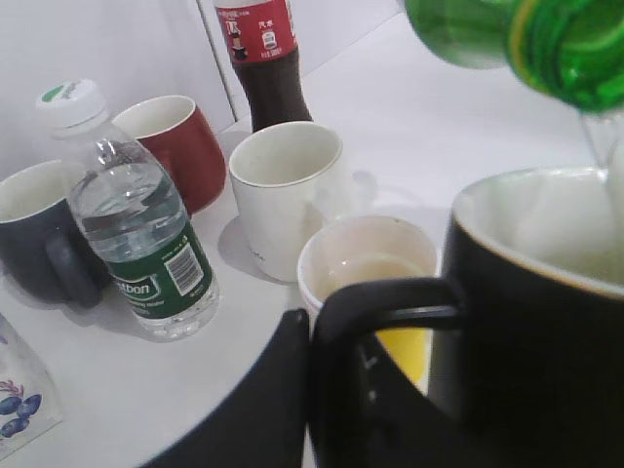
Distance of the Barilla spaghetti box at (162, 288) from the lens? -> Barilla spaghetti box not visible
For my depth test, please say which of pixel (476, 313) and pixel (386, 31) is the farther object. -> Pixel (386, 31)
At which pixel can you see any cup, and how far away, in m? -> (536, 322), 0.077 m
Find the cola bottle. Give the pixel, then the depth in m. -> (268, 58), 0.411 m
From the camera, how far is pixel (71, 406)? -> Roughly 0.306 m
Estimate depth: the dark red mug. -> Roughly 0.415 m
